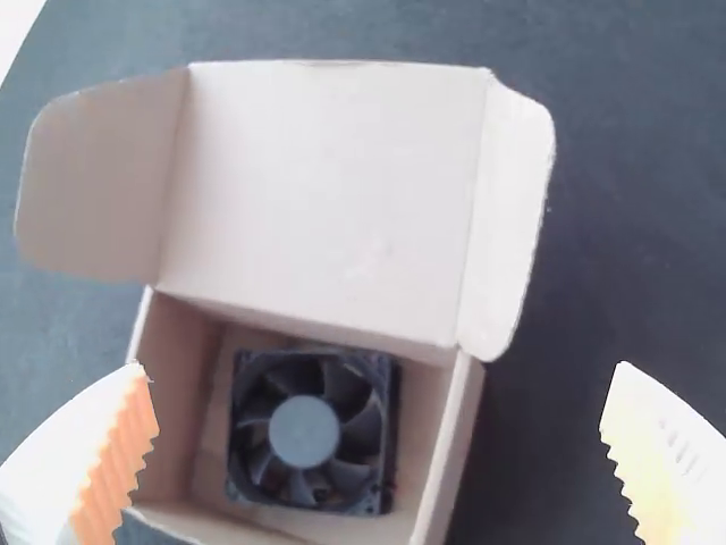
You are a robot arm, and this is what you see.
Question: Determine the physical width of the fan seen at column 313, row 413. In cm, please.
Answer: Roughly 9.5 cm.

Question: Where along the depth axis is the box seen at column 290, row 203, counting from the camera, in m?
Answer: Roughly 0.293 m.

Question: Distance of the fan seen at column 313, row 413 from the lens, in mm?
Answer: Roughly 334 mm.

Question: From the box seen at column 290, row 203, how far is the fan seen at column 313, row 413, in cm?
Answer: Roughly 11.6 cm.

